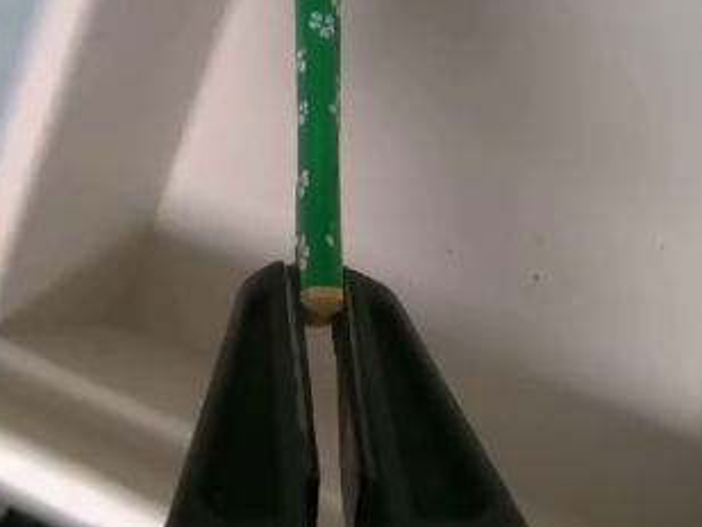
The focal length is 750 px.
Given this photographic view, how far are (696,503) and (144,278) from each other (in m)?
0.304

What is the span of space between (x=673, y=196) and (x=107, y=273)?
0.923 ft

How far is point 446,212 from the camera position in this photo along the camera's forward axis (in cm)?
39.6

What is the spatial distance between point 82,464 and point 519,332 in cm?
23.3

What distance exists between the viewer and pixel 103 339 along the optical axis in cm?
34.6

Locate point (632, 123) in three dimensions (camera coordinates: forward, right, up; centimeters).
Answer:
(38.9, 13.7, 6.8)

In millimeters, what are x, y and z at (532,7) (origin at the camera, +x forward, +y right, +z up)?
(395, 90, 128)

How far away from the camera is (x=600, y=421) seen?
38.6 cm

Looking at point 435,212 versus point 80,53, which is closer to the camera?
point 80,53

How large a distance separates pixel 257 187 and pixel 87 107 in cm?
12.7

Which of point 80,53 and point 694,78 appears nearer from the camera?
point 80,53

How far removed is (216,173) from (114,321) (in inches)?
3.85

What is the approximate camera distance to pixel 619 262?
1.271 ft

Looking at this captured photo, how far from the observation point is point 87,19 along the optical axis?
270 mm

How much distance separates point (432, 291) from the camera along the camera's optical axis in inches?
15.51

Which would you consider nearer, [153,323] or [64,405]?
[64,405]

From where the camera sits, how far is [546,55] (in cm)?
39.4

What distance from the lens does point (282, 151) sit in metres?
0.403

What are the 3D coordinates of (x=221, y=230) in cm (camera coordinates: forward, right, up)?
(40.4, -7.2, 1.8)

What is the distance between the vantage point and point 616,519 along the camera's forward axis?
38.0cm

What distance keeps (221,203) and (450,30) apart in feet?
0.488
